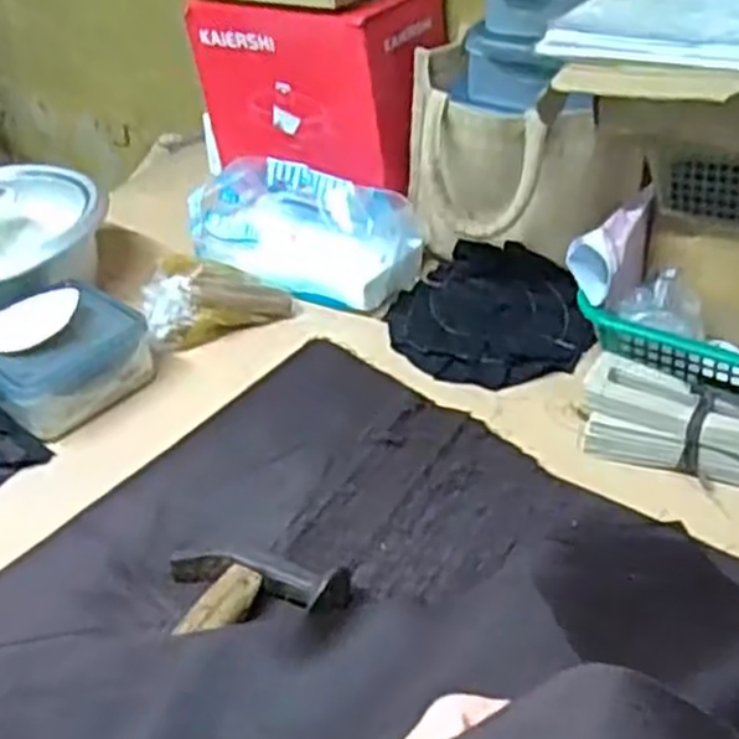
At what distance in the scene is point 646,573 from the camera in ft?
1.924

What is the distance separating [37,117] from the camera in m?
1.468

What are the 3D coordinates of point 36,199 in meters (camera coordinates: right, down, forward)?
(-0.330, -0.169, 0.923)

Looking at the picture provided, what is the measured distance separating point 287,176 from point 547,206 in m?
0.253

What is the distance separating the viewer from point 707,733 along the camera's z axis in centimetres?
23.9

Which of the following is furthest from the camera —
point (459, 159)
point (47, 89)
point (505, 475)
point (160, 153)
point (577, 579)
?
point (47, 89)

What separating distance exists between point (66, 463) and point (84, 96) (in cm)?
81.7

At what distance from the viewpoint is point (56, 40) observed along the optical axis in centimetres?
135.0

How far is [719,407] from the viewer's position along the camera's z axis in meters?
0.650

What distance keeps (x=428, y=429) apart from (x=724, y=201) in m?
0.273

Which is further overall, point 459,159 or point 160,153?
point 160,153

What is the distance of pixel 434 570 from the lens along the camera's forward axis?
596 millimetres

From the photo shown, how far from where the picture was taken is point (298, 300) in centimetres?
88.0

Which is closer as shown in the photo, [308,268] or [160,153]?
[308,268]

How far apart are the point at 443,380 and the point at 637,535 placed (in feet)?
0.746

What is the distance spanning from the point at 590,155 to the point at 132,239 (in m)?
0.488

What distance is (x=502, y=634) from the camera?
53.4 centimetres

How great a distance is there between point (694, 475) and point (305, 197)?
17.26 inches

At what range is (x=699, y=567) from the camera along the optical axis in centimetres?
58.5

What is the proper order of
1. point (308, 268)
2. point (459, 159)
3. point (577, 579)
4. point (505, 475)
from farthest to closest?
point (308, 268) > point (459, 159) > point (505, 475) > point (577, 579)

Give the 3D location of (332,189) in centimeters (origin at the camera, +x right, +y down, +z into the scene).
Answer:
(-3.3, -16.5, 84.5)

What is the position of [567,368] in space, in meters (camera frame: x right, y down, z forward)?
(0.168, -0.001, 0.781)

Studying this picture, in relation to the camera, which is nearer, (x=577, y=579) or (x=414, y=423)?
(x=577, y=579)
